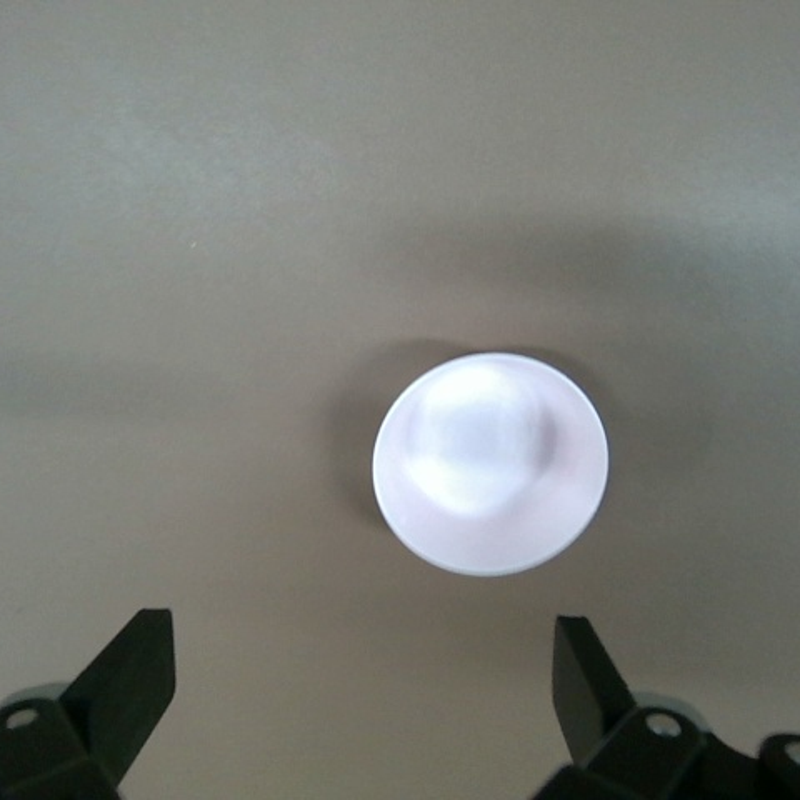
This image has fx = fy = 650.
how far in front of the tool tip is the white bowl near 490,449, along the approach
Options: 4 inches | 8 inches | 2 inches
8 inches
Where does the white bowl near 490,449 sit laterally compared with the fingertips?
Options: left by 2 inches | right by 2 inches
right by 2 inches
